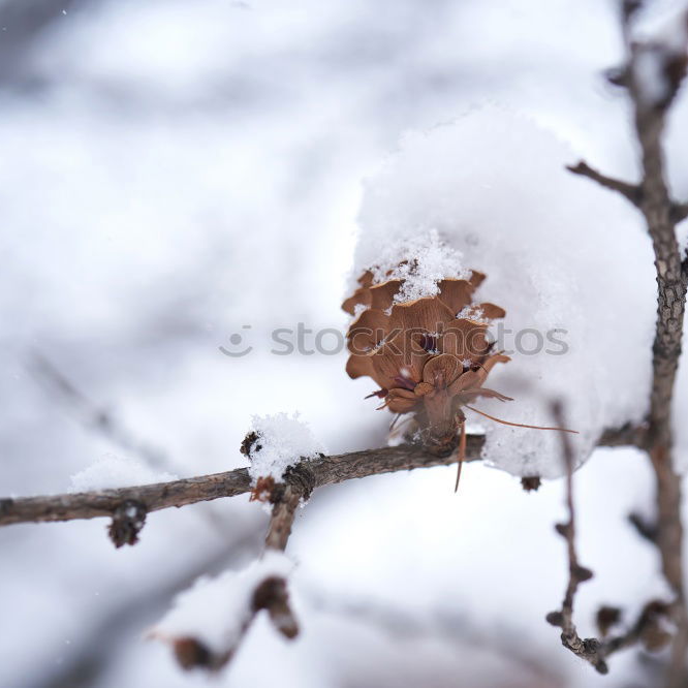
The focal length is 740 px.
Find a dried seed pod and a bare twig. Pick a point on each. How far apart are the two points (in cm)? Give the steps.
Dried seed pod: at (424, 351), depth ≈ 12.3 cm
Bare twig: at (572, 565), depth ≈ 10.6 cm
Offset in the image plane ≈ 3.7 cm
Depth offset = 12.3 - 10.6 = 1.7 cm
Total distance = √(offset in the image plane² + depth offset²) = √(3.7² + 1.7²) = 4.1 cm
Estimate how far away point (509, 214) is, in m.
0.139
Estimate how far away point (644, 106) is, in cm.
8.1
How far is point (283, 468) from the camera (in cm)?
10.9
